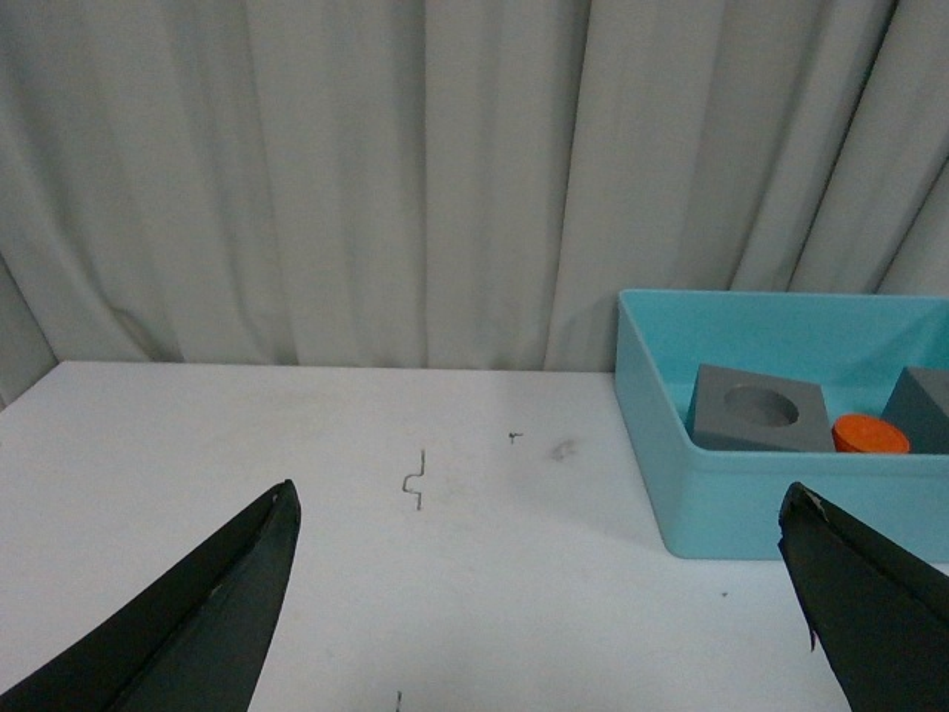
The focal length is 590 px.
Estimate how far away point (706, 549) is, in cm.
40.3
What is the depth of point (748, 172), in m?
0.496
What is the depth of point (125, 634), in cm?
6.6
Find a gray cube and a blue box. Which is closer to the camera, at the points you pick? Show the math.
Gray cube: at (743, 408), depth ≈ 43.5 cm
Blue box: at (848, 341), depth ≈ 56.4 cm
Compare the depths: 43.5 < 56.4
Answer: gray cube
